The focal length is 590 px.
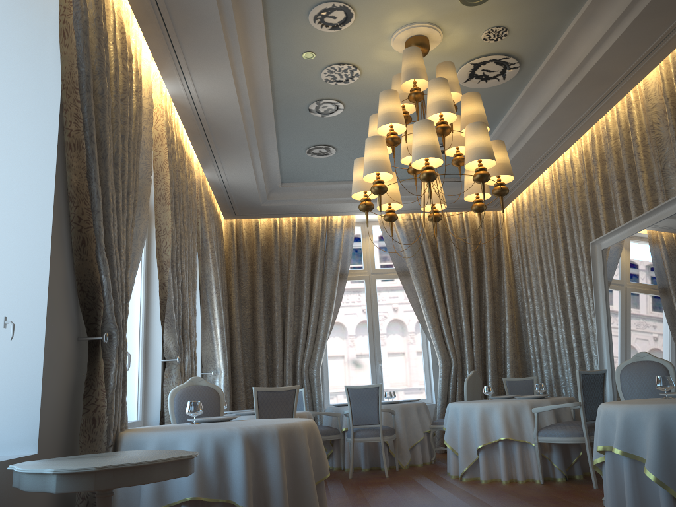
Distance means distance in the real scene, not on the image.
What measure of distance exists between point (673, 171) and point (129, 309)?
19.2 feet

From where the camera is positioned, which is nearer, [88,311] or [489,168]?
[88,311]

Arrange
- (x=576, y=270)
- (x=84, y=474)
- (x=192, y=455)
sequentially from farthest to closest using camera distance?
(x=576, y=270) → (x=192, y=455) → (x=84, y=474)

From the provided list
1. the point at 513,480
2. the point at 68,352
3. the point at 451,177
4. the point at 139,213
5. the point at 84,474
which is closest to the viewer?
the point at 84,474

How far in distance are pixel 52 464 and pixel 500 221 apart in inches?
357

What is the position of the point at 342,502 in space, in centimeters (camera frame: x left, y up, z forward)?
(-5, -236, 555)

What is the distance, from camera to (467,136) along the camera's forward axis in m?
4.85

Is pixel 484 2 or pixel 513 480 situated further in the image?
pixel 513 480

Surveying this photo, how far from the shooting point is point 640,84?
6.46 meters

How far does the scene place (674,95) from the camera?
19.5 feet

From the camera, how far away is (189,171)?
23.9 ft

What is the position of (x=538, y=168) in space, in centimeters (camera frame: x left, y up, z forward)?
(-293, 124, 855)

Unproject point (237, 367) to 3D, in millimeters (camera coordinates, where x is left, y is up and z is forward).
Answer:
(1623, -1848, 9499)

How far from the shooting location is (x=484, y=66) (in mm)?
6210

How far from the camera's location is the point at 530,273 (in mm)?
9539

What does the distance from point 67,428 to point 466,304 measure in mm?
7452

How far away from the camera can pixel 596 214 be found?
7.52 meters

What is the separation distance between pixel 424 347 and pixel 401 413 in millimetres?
2428

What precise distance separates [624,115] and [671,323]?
102 inches

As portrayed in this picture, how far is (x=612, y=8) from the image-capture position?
5.23m

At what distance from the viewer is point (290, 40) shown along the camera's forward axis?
5.62m

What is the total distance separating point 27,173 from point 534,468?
545 centimetres

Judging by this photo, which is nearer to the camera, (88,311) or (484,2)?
(88,311)
